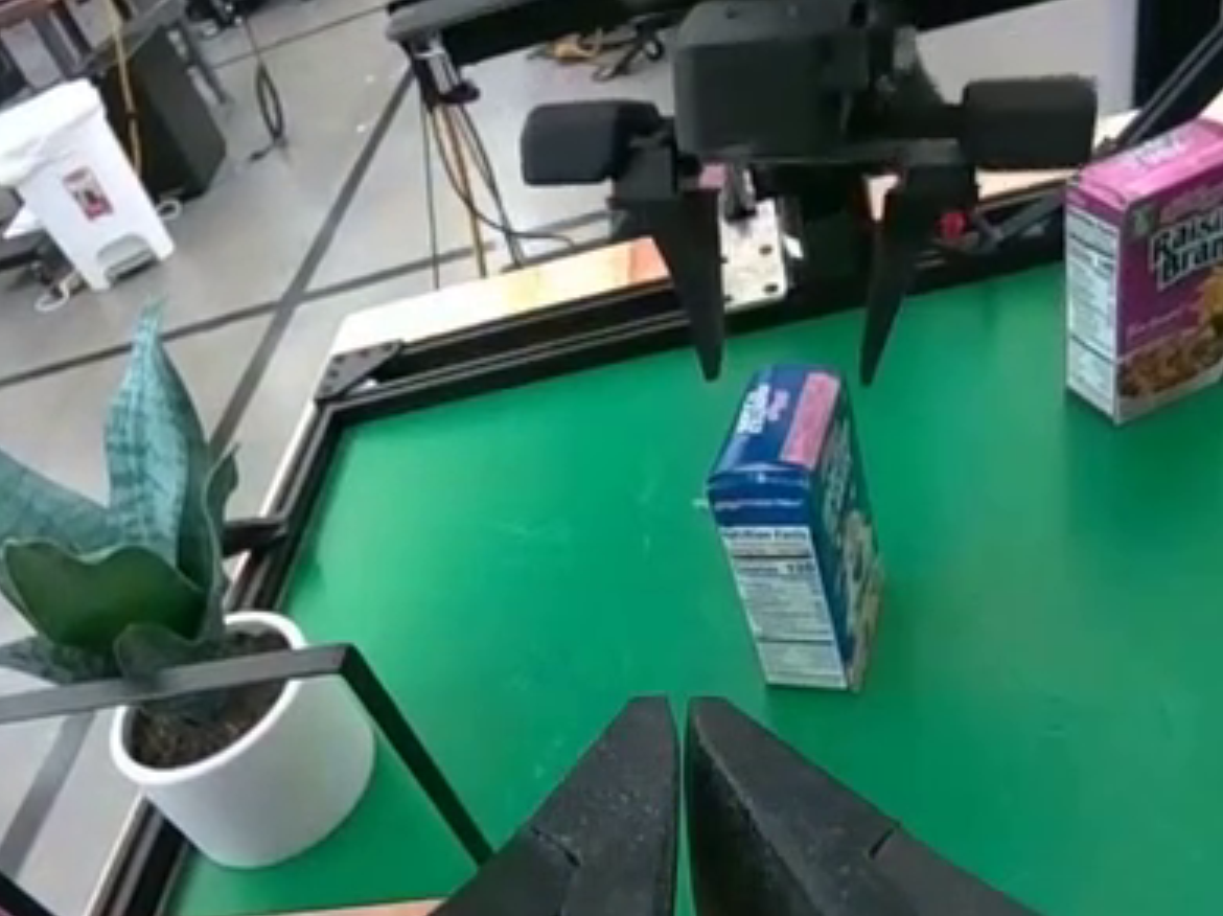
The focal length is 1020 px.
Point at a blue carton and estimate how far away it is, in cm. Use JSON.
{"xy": [788, 494], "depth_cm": 36.8}
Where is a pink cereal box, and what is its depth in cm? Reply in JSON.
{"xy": [1164, 205], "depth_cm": 43.4}
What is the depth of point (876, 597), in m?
0.462
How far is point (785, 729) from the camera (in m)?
0.437
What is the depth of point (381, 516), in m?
0.643
